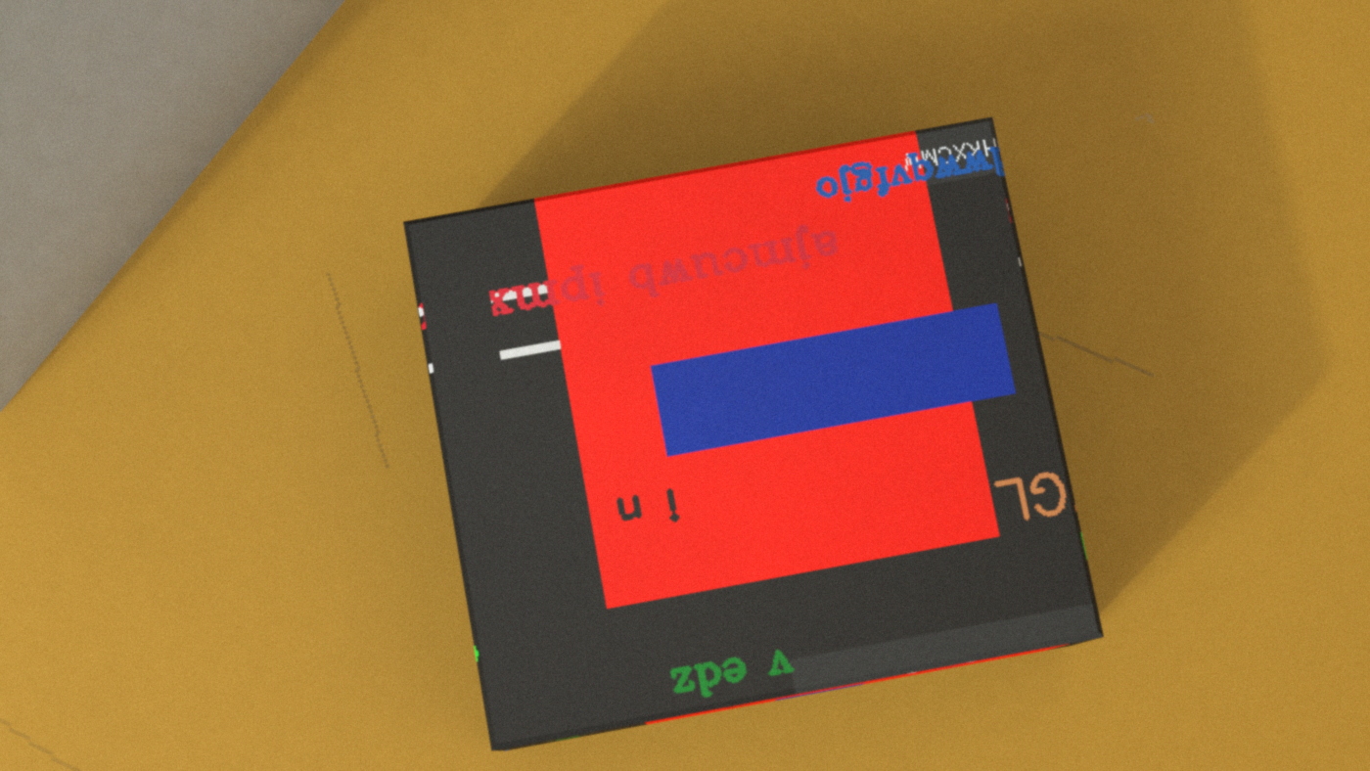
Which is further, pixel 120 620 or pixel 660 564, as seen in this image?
pixel 120 620

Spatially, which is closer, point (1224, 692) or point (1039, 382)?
point (1039, 382)

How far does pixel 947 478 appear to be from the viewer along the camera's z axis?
0.987 ft

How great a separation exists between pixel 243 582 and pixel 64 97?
3.26 inches

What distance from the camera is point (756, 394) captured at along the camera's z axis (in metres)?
0.30

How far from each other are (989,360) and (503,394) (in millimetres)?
68

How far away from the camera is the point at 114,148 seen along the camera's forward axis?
0.30m

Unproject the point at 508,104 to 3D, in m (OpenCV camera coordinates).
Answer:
(-0.027, -0.043, 0.338)

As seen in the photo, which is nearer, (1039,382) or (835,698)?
(1039,382)

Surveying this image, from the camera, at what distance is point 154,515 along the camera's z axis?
0.33 metres

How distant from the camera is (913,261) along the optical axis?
30.6cm

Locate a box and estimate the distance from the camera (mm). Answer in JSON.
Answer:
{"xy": [748, 434], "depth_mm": 302}

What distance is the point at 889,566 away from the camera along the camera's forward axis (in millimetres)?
299

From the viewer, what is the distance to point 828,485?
301mm

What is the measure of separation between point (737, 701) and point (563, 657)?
0.080 feet

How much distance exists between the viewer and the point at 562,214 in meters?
0.31

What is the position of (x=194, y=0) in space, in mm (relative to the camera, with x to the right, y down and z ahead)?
(-66, -51, 292)

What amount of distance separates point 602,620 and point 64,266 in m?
0.09
